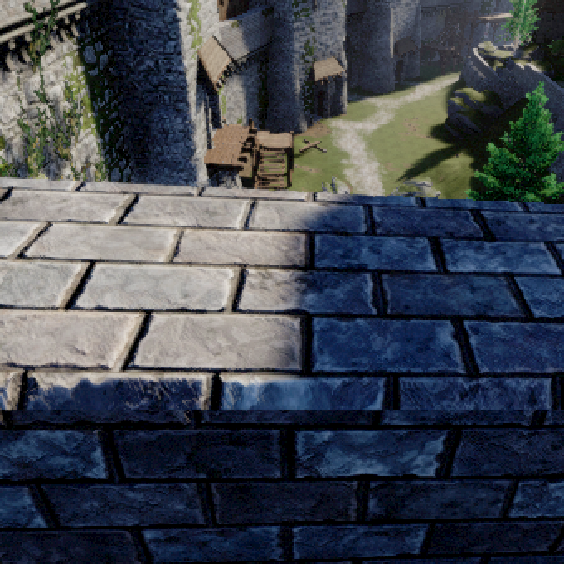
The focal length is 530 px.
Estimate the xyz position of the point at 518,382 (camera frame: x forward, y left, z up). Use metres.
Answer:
(1.09, -0.52, -0.22)

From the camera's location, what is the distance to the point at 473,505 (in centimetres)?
128

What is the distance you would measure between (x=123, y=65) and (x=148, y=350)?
89.8 feet

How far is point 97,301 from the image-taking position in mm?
1361

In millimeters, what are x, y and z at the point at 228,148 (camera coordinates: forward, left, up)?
(31074, 2711, 7406)

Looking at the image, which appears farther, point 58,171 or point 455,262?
point 58,171

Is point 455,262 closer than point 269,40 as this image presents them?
Yes

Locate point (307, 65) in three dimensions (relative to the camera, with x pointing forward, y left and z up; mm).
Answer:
(50801, -2822, 20104)

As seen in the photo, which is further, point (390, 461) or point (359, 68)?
point (359, 68)

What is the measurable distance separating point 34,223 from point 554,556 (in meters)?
1.80

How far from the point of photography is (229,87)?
43.1 meters

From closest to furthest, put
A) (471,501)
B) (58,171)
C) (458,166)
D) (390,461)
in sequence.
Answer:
(390,461) → (471,501) → (58,171) → (458,166)

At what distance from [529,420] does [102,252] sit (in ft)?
3.86

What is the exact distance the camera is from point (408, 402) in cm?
110

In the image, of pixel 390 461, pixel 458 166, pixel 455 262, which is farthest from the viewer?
pixel 458 166

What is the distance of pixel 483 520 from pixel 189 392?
0.84 m

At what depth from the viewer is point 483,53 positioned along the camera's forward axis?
6322cm

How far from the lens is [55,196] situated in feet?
5.99

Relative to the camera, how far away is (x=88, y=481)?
128 centimetres

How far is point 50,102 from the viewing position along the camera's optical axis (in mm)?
20059

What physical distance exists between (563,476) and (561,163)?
41.2 meters

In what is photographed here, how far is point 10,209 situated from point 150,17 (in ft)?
84.9

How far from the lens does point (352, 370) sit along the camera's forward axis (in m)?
1.13
